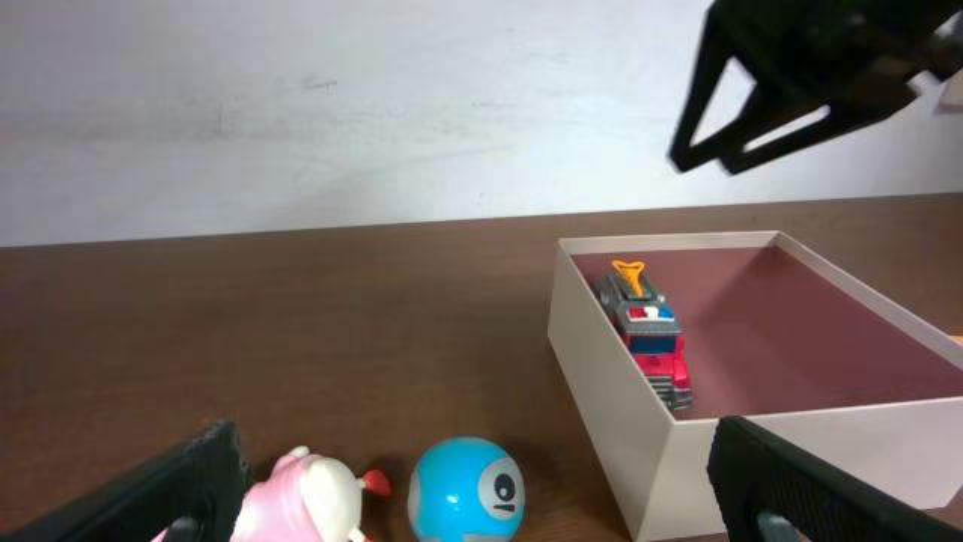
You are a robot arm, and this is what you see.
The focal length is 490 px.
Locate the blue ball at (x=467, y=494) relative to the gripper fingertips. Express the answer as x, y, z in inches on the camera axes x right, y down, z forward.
-0.2, 2.7, 5.1
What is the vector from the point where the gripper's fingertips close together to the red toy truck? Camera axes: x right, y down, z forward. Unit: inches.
4.2, -0.2, 9.1
